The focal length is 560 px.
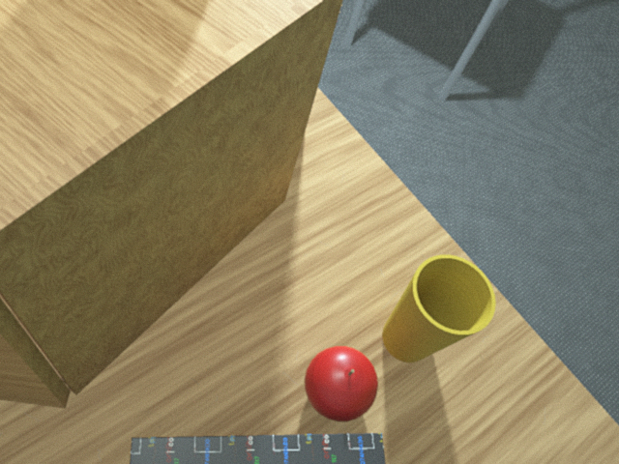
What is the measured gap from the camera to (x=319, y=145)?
636 mm

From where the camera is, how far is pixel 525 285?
5.307ft

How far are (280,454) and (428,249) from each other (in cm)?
27.0

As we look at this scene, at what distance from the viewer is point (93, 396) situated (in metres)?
0.459

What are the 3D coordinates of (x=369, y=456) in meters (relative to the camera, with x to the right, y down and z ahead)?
(0.047, 0.175, 0.439)

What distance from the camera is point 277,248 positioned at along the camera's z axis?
561mm

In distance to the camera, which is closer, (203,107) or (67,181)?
(67,181)

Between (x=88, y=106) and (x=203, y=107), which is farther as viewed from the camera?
(x=203, y=107)

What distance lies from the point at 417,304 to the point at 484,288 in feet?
0.211

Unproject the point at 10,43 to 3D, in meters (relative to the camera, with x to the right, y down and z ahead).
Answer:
(-0.158, -0.099, 0.288)

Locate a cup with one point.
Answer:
[445, 302]

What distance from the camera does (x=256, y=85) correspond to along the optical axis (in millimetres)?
353

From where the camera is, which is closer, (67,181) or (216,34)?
(67,181)

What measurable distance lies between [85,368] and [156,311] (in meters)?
0.076

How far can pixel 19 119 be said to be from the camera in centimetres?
26.7

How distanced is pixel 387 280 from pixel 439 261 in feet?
0.362

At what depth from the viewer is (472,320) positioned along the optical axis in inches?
18.43

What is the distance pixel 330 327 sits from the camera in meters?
0.531
